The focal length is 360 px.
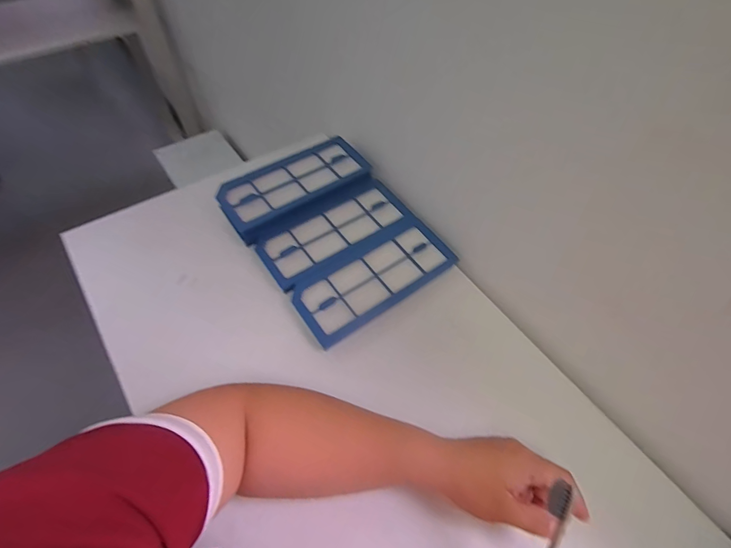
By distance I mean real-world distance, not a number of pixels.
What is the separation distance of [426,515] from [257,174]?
45.0cm

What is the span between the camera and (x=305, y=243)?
464mm

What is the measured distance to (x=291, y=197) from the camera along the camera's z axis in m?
0.482

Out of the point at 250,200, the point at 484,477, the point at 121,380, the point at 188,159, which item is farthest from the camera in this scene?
the point at 188,159

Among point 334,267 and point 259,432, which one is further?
point 334,267

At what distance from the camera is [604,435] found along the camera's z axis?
1.264 feet

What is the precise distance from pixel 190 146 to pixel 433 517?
0.993m

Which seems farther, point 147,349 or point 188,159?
point 188,159

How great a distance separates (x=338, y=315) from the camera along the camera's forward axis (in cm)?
41.3

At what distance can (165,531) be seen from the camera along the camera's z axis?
0.656 ft

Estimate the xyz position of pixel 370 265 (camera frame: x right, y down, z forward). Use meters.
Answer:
(0.006, -0.011, 0.457)

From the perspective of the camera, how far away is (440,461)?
297mm

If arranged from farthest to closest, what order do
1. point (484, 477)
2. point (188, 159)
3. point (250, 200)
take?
point (188, 159), point (250, 200), point (484, 477)

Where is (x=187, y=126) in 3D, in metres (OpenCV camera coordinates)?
(-0.691, -0.574, 1.410)

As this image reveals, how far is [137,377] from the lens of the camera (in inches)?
15.46

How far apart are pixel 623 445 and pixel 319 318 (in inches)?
13.59

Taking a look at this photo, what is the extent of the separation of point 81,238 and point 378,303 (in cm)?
38.1

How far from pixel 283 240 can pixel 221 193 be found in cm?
10.5

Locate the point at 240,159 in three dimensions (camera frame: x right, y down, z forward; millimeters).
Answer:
(-362, -330, 1047)

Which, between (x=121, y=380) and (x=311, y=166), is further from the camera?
(x=311, y=166)

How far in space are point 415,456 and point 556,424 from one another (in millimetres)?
198

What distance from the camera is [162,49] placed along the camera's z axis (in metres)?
1.175

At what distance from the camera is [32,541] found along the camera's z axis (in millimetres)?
143
